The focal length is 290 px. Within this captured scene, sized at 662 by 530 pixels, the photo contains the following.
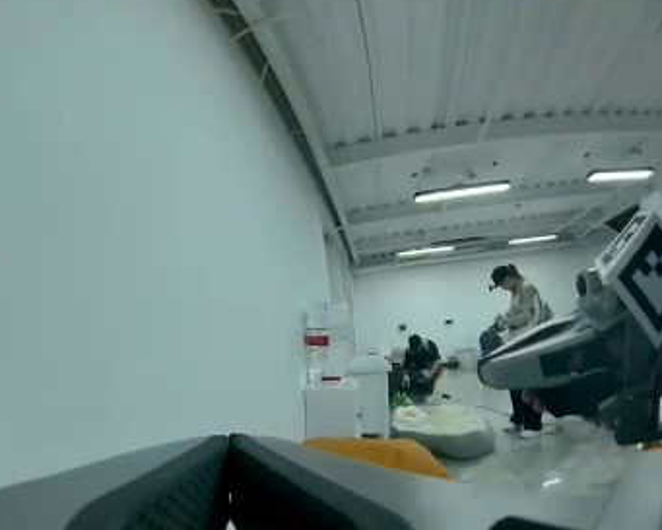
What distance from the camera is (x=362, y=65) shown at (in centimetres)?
207.3

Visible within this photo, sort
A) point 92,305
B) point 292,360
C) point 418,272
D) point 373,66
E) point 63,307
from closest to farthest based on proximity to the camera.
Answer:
point 63,307 < point 92,305 < point 292,360 < point 373,66 < point 418,272

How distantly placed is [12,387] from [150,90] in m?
0.81

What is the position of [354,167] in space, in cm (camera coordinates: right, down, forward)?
(27.8, -105.5, 327.1)

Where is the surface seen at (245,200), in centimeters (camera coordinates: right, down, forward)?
(-35.2, -27.9, 120.7)

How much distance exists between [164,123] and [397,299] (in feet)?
16.43

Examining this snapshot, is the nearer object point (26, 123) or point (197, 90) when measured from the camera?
point (26, 123)

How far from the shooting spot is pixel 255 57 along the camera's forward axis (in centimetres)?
158.2

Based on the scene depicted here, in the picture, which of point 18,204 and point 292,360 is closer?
point 18,204

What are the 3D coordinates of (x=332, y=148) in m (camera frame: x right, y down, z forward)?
(0.056, -1.206, 3.055)

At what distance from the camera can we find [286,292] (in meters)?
1.54

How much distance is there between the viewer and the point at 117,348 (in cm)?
42.5

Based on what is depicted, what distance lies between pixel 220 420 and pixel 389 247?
4696mm

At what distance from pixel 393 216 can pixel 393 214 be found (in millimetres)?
28

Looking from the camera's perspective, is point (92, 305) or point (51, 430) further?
point (92, 305)

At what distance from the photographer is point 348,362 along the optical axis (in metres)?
1.81

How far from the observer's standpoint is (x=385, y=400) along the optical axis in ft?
9.05

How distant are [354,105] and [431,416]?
3.15 meters

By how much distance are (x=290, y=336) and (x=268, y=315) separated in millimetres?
326

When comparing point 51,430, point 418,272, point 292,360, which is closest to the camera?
point 51,430

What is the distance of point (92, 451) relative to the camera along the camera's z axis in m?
0.31

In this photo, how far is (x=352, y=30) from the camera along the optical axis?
1.77m

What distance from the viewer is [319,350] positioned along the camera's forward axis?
180.2 centimetres
